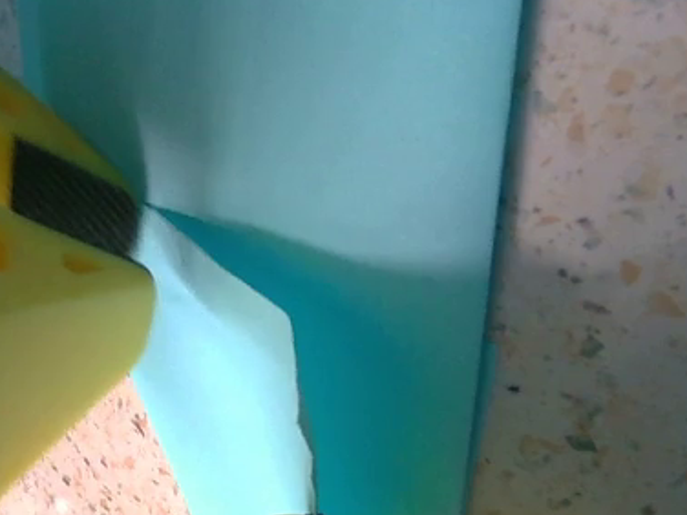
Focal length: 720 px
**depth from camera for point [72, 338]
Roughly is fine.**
8 cm

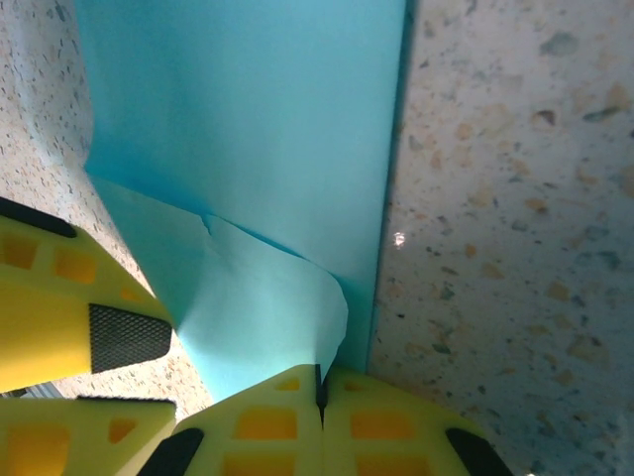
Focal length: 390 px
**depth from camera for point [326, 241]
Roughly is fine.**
8 cm

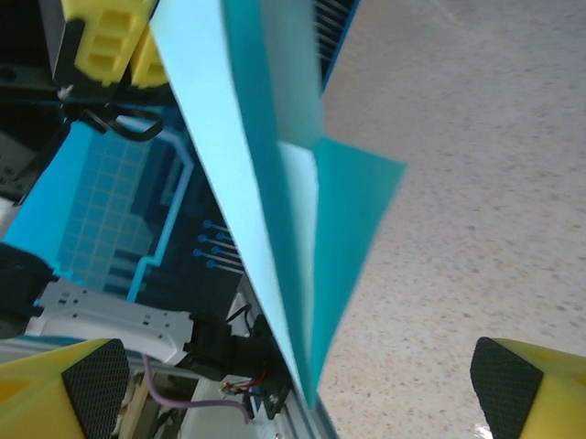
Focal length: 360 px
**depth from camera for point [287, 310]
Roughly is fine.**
11 cm

